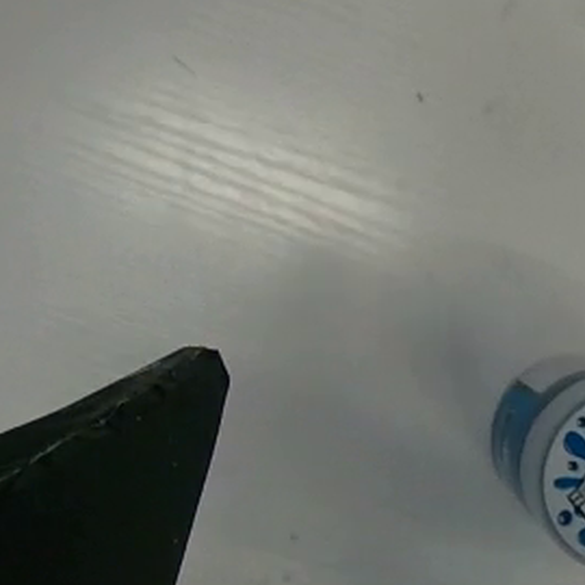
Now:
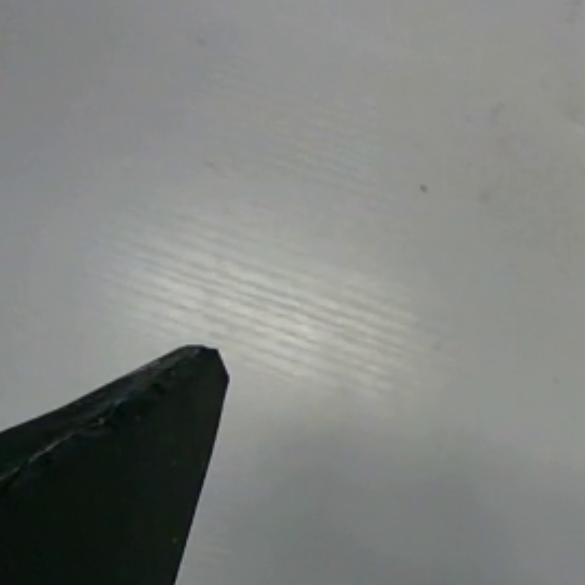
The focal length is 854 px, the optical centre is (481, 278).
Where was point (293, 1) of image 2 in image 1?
out of view
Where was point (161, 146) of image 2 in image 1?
[120, 36]
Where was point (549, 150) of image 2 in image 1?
[565, 60]
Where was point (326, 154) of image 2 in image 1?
[311, 54]
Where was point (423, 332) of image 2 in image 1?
[414, 262]
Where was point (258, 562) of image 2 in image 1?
[230, 500]
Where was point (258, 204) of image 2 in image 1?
[233, 110]
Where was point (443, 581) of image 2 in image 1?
[424, 525]
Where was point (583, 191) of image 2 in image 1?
out of view
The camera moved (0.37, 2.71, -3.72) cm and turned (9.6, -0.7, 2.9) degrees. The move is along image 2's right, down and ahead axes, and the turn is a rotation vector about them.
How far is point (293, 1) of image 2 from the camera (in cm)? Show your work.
Same point in image 1: out of view, so can't triangulate
Estimated depth ≈ 37.7 cm
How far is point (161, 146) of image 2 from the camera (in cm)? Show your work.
Same point in image 1: (120, 36)
Lens distortion: small
Corrected for the turn = (120, 36) rotated by (-9.6, 0.7, -2.9) degrees = (135, 203)
Disparity in y = 203 - 146 = 57 px
Pixels from centre = 203 - 278 = -75 px
Depth = (focal length * move down - pixels from centre * move ahead) / disparity = (854 * 2.71 - (-75) * (-3.72)) / 57 = (2314.34 - 279) / 57 = 2035.34 / 57 = 35.7 cm
